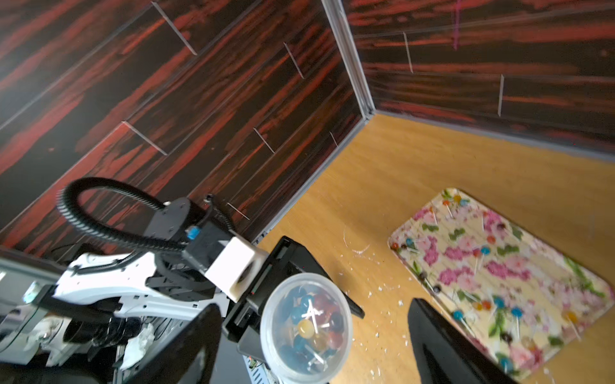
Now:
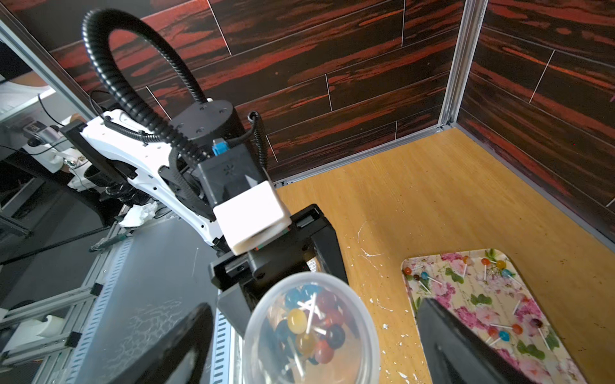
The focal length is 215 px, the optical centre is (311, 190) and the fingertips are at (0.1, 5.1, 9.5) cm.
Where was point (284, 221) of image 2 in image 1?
[258, 256]
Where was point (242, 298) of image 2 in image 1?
[252, 335]
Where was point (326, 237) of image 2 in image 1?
[301, 255]
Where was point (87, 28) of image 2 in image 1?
[63, 202]
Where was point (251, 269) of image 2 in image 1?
[255, 311]
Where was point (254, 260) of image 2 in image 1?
[254, 302]
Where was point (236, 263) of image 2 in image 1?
[242, 313]
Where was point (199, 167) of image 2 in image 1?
[184, 253]
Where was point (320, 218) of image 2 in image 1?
[290, 243]
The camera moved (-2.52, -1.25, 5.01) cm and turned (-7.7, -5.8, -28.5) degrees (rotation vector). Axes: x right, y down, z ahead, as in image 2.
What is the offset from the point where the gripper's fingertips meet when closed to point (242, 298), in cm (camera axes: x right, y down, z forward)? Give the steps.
Match in image 1: (252, 335)
Lens distortion: small
With the camera's turn undone = (252, 335) rotated by (7.7, 5.8, 28.5) degrees = (228, 258)
Shift in y = 258 − 298 = -40 px
Pixels from centre = 258 − 190 = 68 px
Depth = (focal length × move down − pixels from centre × move ahead) ÷ shift = (215 × (-1.25) − 68 × 5.01) ÷ (-40) = (-268.75 − 340.68) ÷ (-40) = -609.43 ÷ (-40) = 15.2 cm
Right of the camera ≈ -4.9 cm
Down from the camera ≈ 7.1 cm
Offset = (right, down, depth) − fingertips = (-4.9, 7.1, 15.2) − (0.1, 5.1, 9.5) = (-5.0, 2.0, 5.7) cm
Would the fingertips close on that exact spot? no
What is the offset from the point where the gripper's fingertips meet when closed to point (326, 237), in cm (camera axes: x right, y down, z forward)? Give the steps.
Match in image 1: (301, 255)
Lens distortion: small, but non-square pixels can throw off triangulation
Estimated depth ≈ 17.3 cm
Right of the camera ≈ 1.2 cm
Down from the camera ≈ 3.5 cm
Offset = (right, down, depth) − fingertips = (1.2, 3.5, 17.3) − (0.1, 5.1, 9.5) = (1.1, -1.6, 7.8) cm
Would the fingertips close on that exact spot? no
